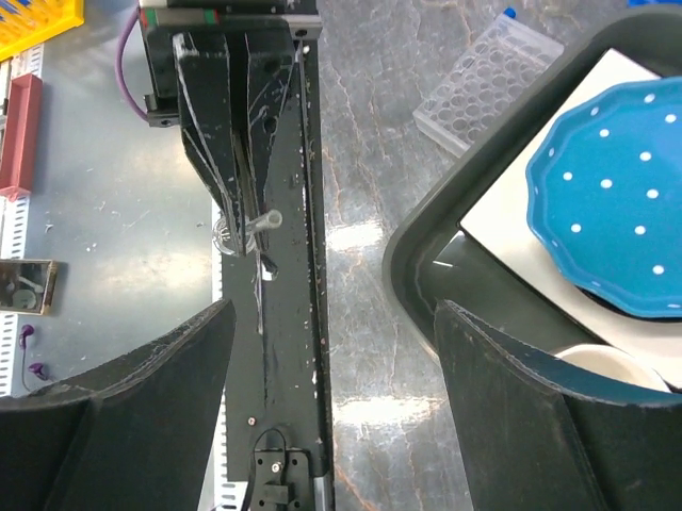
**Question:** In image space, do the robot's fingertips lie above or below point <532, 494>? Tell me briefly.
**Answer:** In the image, the robot's fingertips are above point <532, 494>.

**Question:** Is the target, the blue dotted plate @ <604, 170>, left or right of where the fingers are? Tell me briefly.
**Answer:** Going by the photo, right.

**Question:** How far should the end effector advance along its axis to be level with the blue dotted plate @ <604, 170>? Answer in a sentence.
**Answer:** I'd say 195 mm.

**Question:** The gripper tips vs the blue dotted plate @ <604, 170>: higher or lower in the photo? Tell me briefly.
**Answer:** The gripper tips are lower in the photo.

